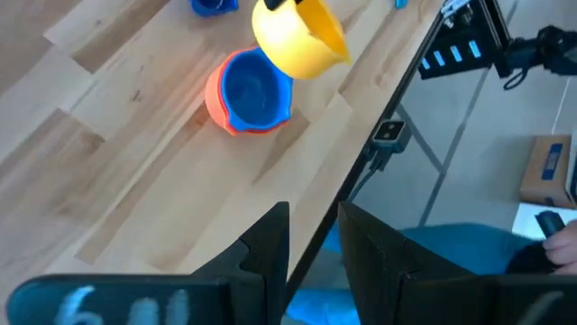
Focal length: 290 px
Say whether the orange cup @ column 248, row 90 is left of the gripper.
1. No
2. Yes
2.
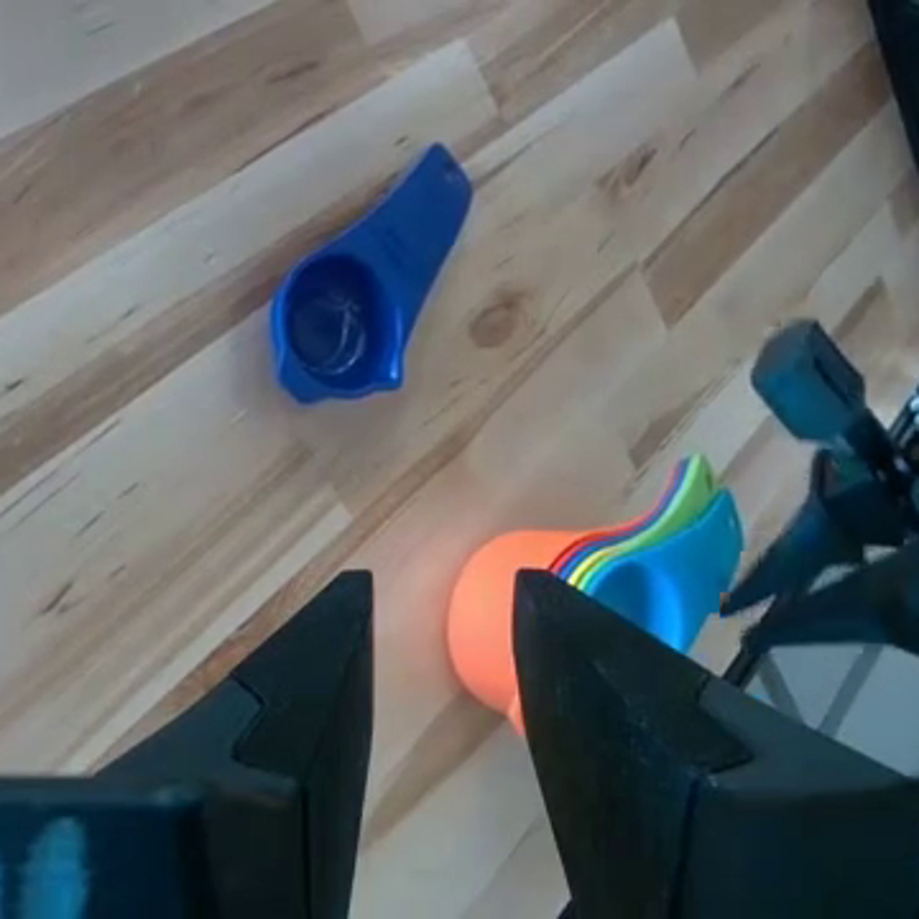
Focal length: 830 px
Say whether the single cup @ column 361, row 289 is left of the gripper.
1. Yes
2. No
1.
